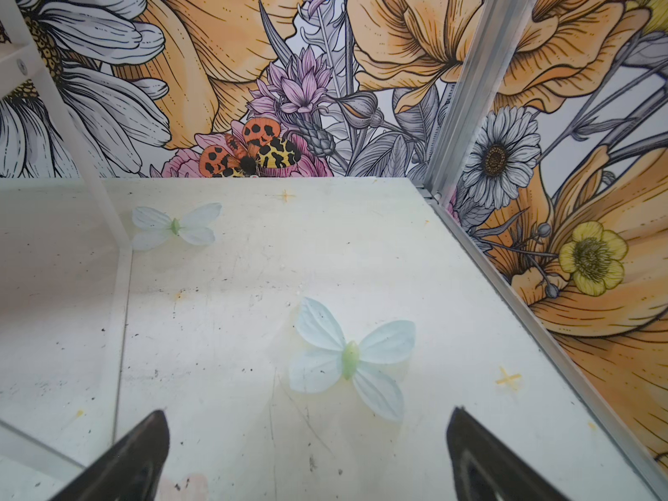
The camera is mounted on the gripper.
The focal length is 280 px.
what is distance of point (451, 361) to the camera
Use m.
0.23 m

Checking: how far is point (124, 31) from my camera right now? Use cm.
31 cm

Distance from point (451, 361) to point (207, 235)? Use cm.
27 cm

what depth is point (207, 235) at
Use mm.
306 mm

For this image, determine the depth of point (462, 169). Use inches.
18 in

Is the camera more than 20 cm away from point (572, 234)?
yes

